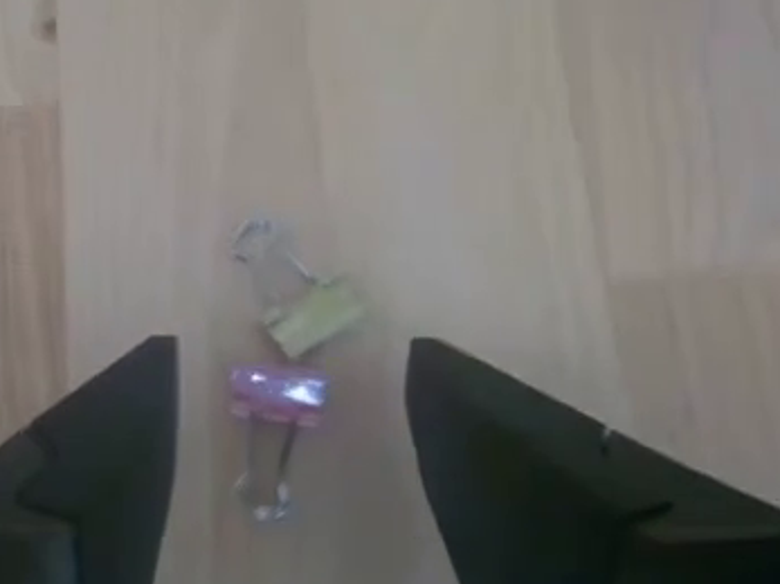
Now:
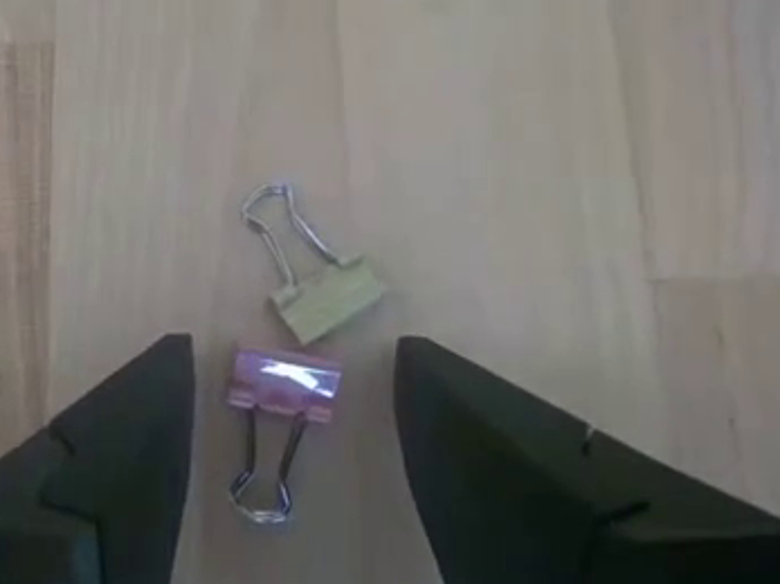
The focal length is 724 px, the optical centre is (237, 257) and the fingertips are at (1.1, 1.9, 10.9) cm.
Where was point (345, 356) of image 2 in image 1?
[330, 366]
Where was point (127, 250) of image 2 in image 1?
[130, 283]
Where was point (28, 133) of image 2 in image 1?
[40, 183]
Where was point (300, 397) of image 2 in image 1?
[292, 405]
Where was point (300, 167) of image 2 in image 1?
[278, 198]
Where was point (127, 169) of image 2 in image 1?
[124, 213]
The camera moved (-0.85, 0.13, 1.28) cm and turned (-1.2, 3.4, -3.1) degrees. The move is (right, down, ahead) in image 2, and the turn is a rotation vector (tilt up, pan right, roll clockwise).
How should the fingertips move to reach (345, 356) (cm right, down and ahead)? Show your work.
Match in image 1: (330, 366)
Lens distortion: small
Without the rotation = (330, 366) rotated by (1.2, -3.4, 3.1) degrees = (281, 354)
Shift in x = 281 − 345 = -64 px
Pixels from centre = 281 − 237 = 44 px
Depth = (focal length × move right − pixels from centre × move ahead) ÷ shift = (724 × (-0.85) − 44 × 1.28) ÷ (-64) = (-615.4 − 56.32) ÷ (-64) = -671.72 ÷ (-64) = 10.5 cm
Right of the camera = (x − centre x) × depth ÷ focal length = (345 − 237) × 10.5 ÷ 724 = 1.6 cm
Down from the camera = (y − centre y) × depth ÷ focal length = (356 − 257) × 10.5 ÷ 724 = 1.4 cm
From the fingertips = (right, down, depth) − fingertips = (1.6, 1.4, 10.5) − (1.1, 1.9, 10.9) = (0.5, -0.5, -0.4) cm
Between the fingers? yes
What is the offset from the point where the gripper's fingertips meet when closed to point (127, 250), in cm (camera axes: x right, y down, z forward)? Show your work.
Match in image 1: (130, 283)
Lens distortion: small
Without the rotation = (130, 283) rotated by (1.2, -3.4, 3.1) degrees = (85, 261)
Shift in x = 85 − 127 = -42 px
Pixels from centre = 85 − 237 = -152 px
Depth = (focal length × move right − pixels from centre × move ahead) ÷ shift = (724 × (-0.85) − (-152) × 1.28) ÷ (-42) = (-615.4 − (-194.56)) ÷ (-42) = -420.84 ÷ (-42) = 10.0 cm
Right of the camera = (x − centre x) × depth ÷ focal length = (127 − 237) × 10.0 ÷ 724 = -1.5 cm
Down from the camera = (y − centre y) × depth ÷ focal length = (250 − 257) × 10.0 ÷ 724 = -0.1 cm
From the fingertips = (right, down, depth) − fingertips = (-1.5, -0.1, 10.0) − (1.1, 1.9, 10.9) = (-2.6, -2.0, -0.9) cm
Between the fingers? no
